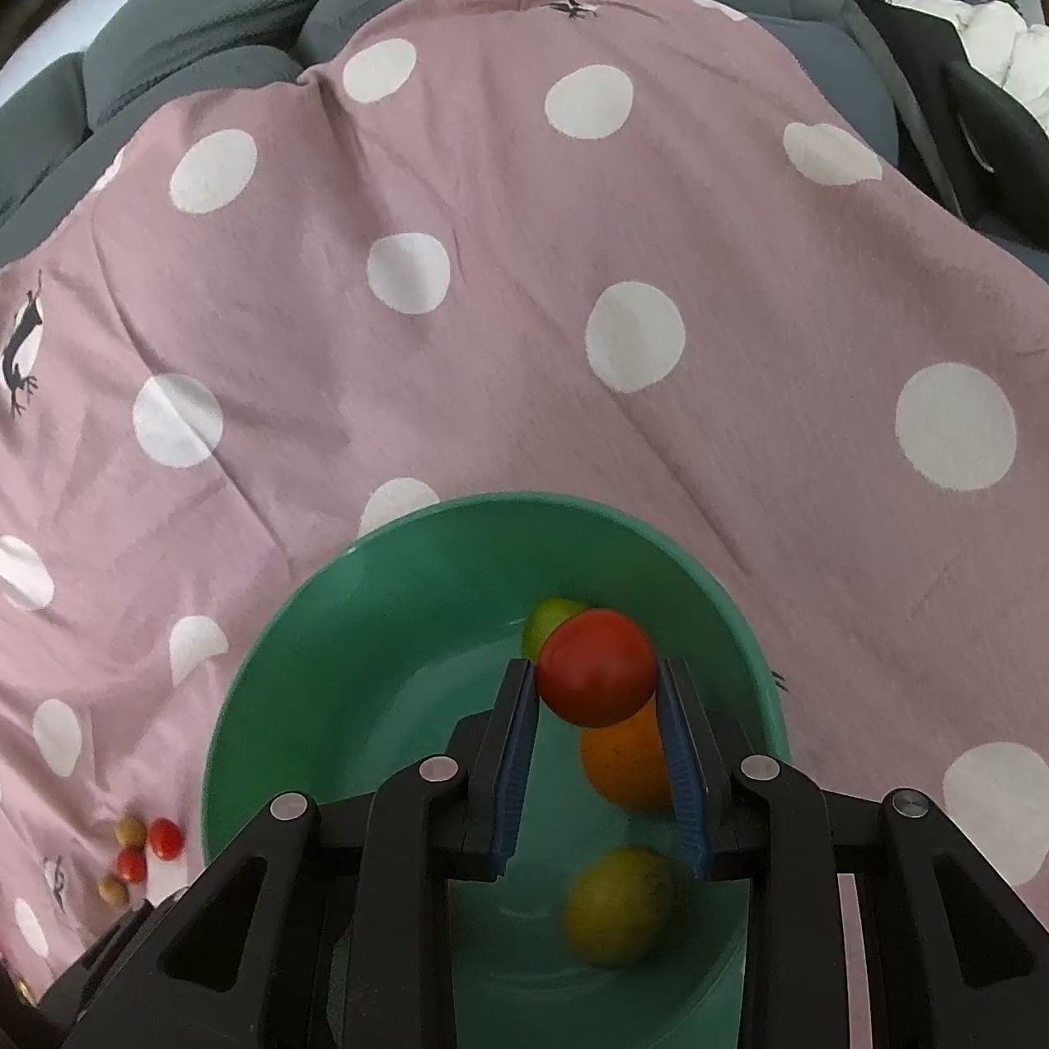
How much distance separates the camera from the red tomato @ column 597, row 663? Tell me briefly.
4.3 inches or so.
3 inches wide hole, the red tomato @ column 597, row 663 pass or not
yes
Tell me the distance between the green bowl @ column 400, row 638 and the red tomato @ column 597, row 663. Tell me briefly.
It comes to 5.5 inches.
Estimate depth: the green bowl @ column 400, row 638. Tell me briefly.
Its depth is about 8.5 inches.
